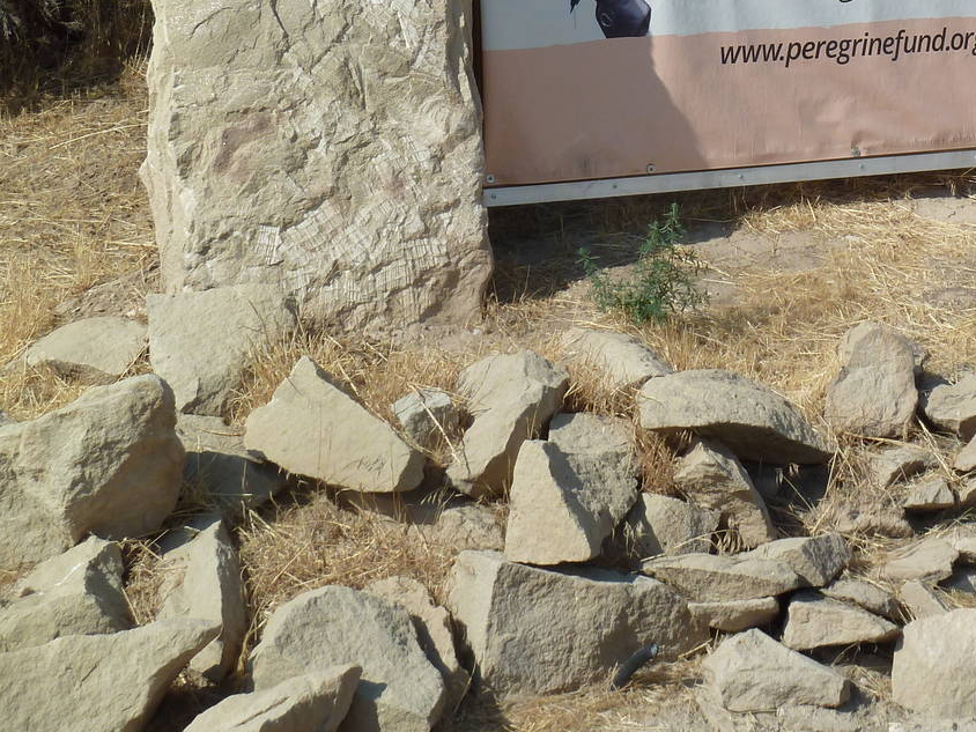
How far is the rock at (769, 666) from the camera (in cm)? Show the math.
Edge pixels: (705, 684), (846, 679)
Physical size ≈ 26.0 cm
Size in pixels = √((846 − 705)² + (684 − 679)²) = 141 px
Focal length ≈ 2940 px
Depth = focal length × physical size ÷ size in pixels = 2940 × 26.0 ÷ 141 = 542.1 cm
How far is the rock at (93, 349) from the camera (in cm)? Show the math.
Edge pixels: (27, 349), (146, 348)
Physical size ≈ 29.6 cm
Size in pixels = √((146 − 27)² + (349 − 348)²) = 119 px
Depth = focal length × physical size ÷ size in pixels = 2940 × 29.6 ÷ 119 = 731.3 cm
